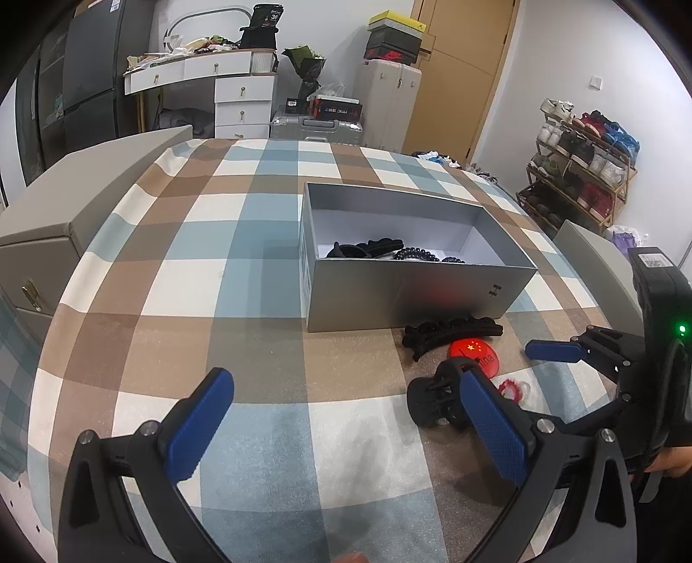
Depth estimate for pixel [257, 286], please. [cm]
20.0 centimetres

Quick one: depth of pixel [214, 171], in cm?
33.2 centimetres

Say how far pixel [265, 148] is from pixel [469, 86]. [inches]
85.3 inches

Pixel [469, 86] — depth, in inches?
59.8 inches

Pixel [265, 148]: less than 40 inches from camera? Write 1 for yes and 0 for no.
1

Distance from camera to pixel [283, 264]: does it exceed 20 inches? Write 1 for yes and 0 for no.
0

